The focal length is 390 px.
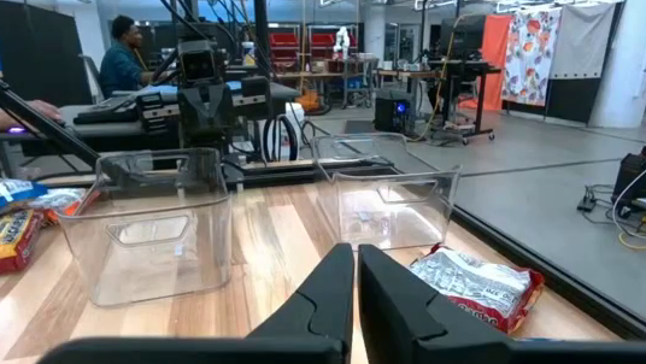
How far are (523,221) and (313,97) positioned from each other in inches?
133.19

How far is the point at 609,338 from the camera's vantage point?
0.351m

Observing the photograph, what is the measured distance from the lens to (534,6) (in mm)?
5458

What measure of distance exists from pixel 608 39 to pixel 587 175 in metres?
2.507

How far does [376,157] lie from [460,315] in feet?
2.686

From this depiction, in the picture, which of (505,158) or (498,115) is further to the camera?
(498,115)

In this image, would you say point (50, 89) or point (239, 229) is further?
point (50, 89)

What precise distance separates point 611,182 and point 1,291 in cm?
424.1

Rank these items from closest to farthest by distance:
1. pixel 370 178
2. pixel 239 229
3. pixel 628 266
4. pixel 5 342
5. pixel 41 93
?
1. pixel 5 342
2. pixel 370 178
3. pixel 239 229
4. pixel 628 266
5. pixel 41 93

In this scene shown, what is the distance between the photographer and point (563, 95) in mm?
5536

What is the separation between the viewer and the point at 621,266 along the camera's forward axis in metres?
2.157

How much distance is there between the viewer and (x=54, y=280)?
17.59 inches

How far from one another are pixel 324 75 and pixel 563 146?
3.080 meters

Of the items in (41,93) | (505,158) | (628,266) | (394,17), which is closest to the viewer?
(628,266)

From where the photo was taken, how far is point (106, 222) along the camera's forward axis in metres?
0.370

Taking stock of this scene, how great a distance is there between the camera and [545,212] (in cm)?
287.3

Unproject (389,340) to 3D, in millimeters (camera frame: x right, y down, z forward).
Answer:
(12, 30, 72)

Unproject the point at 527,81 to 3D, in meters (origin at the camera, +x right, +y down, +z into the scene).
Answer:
(2.911, -1.434, 5.642)

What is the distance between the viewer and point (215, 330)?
0.366 metres

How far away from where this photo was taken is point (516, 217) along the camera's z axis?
2.804 meters

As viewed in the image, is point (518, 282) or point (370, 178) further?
point (370, 178)

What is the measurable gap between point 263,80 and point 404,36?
5.238m

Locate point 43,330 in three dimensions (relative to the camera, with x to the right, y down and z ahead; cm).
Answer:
(-26.7, 14.2, 36.1)
